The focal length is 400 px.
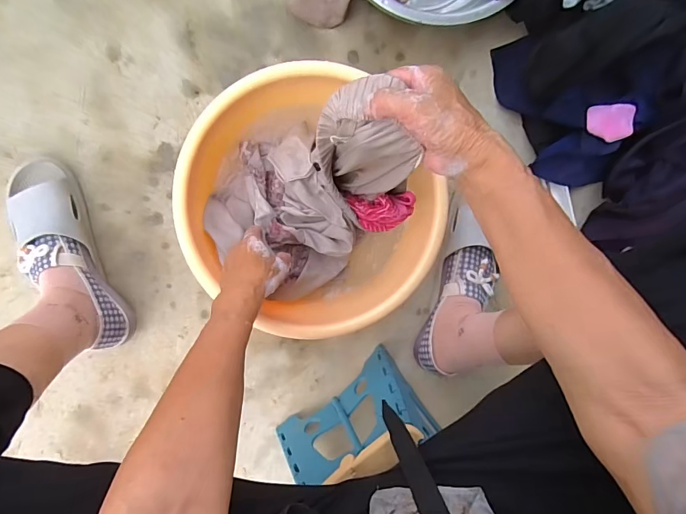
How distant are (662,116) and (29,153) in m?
0.950

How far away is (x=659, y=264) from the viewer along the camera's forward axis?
14.01 inches

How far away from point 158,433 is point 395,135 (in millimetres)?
315

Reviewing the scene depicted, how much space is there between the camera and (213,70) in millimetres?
633

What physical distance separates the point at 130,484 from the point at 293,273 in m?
0.362

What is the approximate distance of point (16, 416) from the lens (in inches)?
13.93

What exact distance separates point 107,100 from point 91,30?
11.0 cm

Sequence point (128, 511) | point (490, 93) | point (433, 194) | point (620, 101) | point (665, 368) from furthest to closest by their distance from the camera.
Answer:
point (490, 93), point (620, 101), point (433, 194), point (665, 368), point (128, 511)

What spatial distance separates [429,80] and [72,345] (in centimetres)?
51.0

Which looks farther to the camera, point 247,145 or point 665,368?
point 247,145

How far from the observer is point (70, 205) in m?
0.577

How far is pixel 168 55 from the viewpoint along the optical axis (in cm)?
62.2

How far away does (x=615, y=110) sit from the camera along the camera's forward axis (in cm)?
60.7

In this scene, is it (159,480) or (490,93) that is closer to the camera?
(159,480)

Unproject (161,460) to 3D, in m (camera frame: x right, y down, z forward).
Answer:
(-0.122, 0.137, 0.260)

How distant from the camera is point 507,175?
32.6 cm

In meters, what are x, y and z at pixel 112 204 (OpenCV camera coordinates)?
(-0.373, -0.085, 0.617)

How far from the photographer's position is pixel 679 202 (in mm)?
610

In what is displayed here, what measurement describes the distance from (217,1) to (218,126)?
258mm

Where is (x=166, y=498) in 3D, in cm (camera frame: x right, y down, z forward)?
(-11.3, 15.4, 24.7)

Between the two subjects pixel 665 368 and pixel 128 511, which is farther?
pixel 665 368

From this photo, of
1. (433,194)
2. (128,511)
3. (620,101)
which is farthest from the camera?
(620,101)

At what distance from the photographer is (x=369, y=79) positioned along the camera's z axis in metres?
0.372
